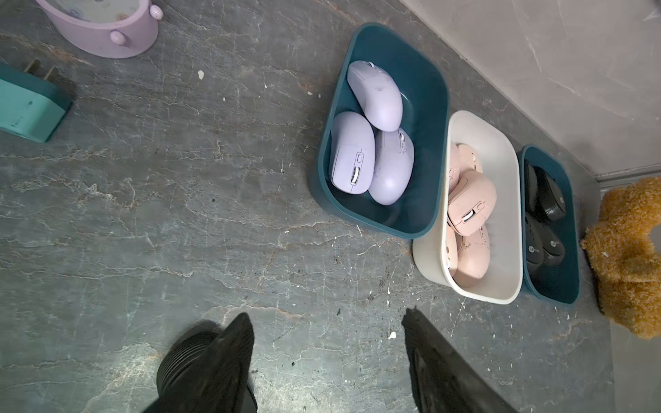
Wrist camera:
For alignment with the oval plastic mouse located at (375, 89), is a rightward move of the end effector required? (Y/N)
Y
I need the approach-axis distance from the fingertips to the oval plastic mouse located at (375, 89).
approx. 270 mm
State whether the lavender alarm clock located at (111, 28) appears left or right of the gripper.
left
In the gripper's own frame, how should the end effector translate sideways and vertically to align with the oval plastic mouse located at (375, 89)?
60 mm to the right, then 69 mm up
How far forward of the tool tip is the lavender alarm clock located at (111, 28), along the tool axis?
approx. 186 mm
